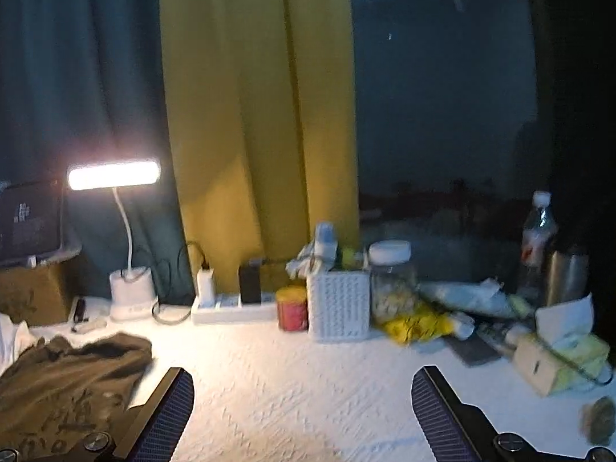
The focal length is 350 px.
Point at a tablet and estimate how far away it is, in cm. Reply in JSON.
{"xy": [20, 227], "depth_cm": 52.2}
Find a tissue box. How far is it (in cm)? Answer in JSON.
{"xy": [570, 352], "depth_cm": 34.7}
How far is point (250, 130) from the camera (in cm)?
54.8
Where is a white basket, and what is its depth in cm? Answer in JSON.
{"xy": [340, 305], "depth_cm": 52.7}
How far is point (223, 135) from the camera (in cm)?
52.7
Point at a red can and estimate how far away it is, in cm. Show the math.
Pixel: (292, 310)
Opposite edges: (291, 287), (293, 331)
Apparent size = sqrt((293 - 291)^2 + (331 - 287)^2) = 44 px
Real size: about 7.4 cm
Depth = focal length * real size / apparent size = 350 * 7.4 / 44 = 58.9 cm
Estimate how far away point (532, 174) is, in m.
0.80
